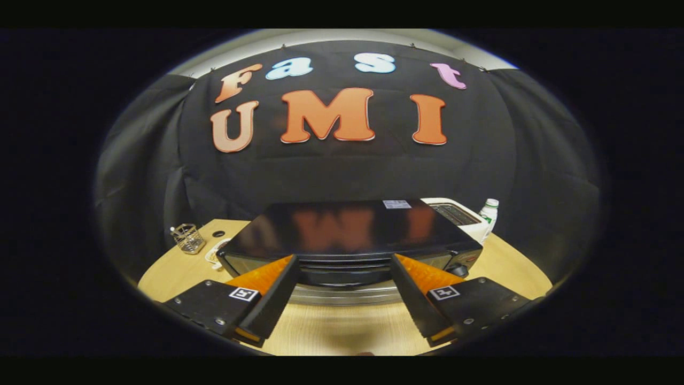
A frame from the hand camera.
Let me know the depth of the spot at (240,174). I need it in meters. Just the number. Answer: 0.724
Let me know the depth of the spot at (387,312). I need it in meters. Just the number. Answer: 0.262
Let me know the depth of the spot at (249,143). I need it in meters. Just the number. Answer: 0.663
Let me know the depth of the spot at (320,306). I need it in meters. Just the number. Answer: 0.279
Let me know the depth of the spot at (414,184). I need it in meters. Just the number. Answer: 0.708
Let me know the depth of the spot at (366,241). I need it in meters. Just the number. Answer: 0.217
